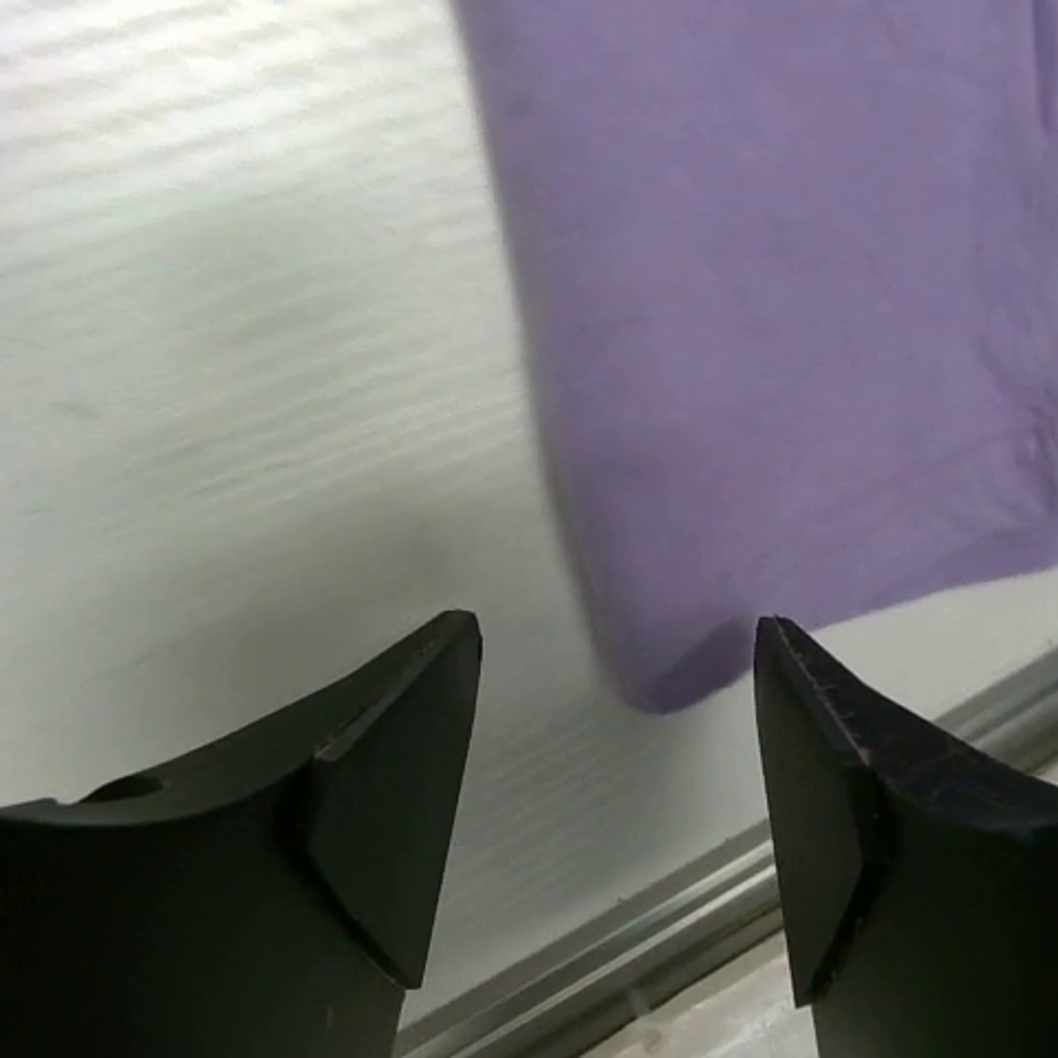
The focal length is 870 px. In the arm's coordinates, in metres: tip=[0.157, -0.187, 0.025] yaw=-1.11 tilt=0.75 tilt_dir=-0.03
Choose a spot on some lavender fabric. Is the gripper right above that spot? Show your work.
Lavender fabric: pixel (829, 241)
Where the gripper would land: (582, 607)
Error right in the image ≈ 0.050 m
Error up in the image ≈ 0.067 m
Image right, in the arm's axes = (cos(yaw), sin(yaw)) = (cos(-1.11), sin(-1.11)) = (0.445, -0.896)
Image up, in the arm's axes = (-sin(yaw), cos(yaw)) = (0.896, 0.445)
Move = error right * image right + error up * image up = 0.050 * (0.445, -0.896) + 0.067 * (0.896, 0.445) = (0.082, -0.015) m
New position = tip + move = (0.157, -0.187) + (0.082, -0.015) = (0.239, -0.202) m
Length of the move = sqrt(0.082^2 + (-0.015)^2) = 0.083 m
Lined up (within 0.02 m)? 0.083 >= 0.02, so no
